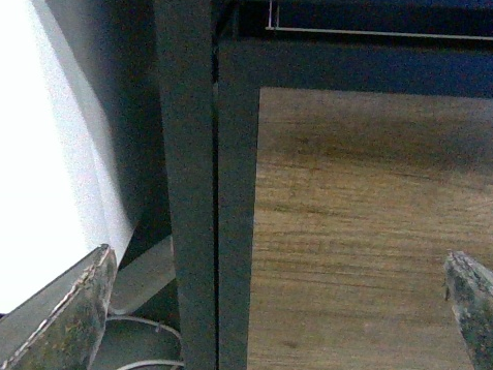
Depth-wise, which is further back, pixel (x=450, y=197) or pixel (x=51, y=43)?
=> pixel (x=450, y=197)
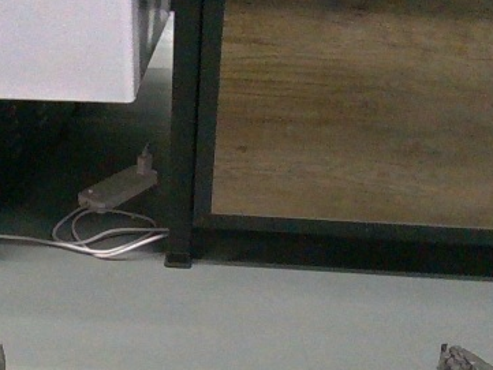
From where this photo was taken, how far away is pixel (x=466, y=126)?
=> ~932 millimetres
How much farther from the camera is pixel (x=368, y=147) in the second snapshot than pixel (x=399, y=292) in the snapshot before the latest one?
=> 604 millimetres
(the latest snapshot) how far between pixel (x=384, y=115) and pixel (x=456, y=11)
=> ~170 millimetres
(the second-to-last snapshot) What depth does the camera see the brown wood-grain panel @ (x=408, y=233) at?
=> ~296 millimetres
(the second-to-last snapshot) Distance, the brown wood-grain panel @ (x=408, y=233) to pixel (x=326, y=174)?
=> ~80 millimetres
